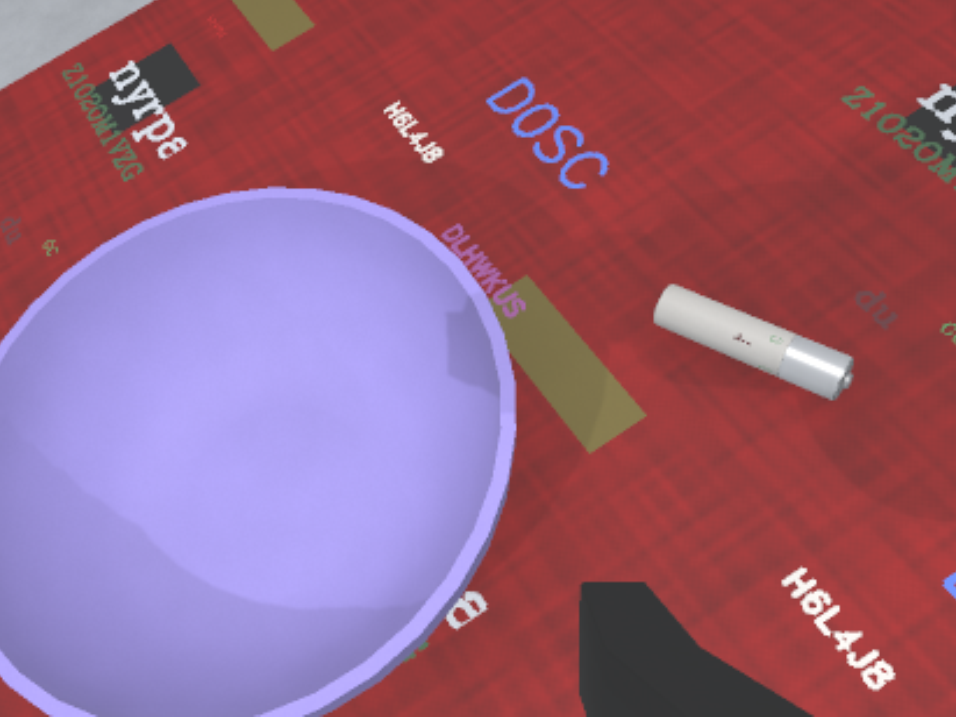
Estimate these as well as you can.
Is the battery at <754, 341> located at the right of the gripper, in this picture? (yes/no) Yes.
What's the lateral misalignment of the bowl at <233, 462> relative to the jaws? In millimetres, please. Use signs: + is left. 28
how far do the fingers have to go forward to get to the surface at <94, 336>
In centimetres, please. 14.9
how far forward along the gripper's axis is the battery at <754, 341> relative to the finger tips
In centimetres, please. 12.6
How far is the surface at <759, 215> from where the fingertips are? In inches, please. 7.6
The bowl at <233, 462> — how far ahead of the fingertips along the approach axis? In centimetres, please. 14.3
